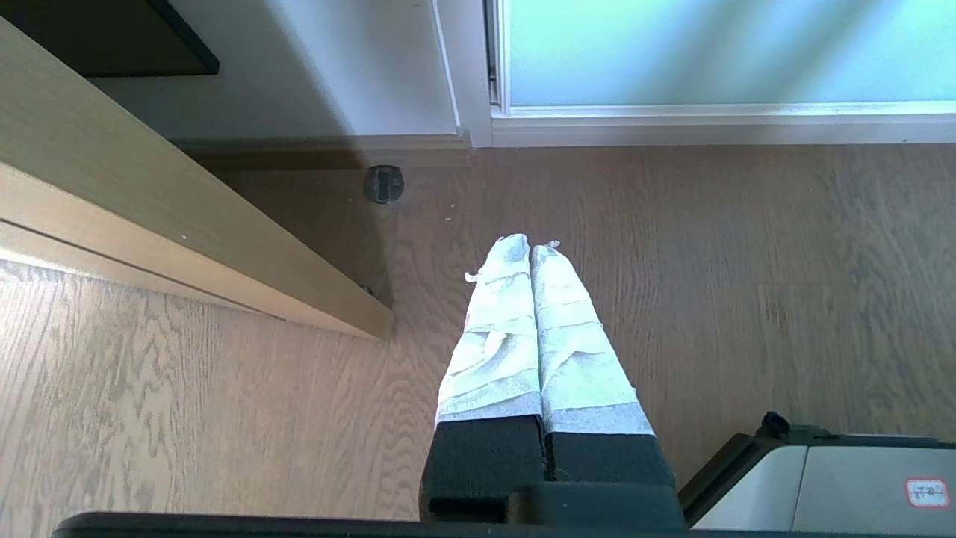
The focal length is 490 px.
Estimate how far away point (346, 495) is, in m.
0.652
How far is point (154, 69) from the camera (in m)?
0.531
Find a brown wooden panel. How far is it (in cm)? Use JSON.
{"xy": [149, 202], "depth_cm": 22.9}
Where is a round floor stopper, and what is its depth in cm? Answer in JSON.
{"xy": [383, 184], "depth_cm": 76.1}
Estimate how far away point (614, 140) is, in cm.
75.3
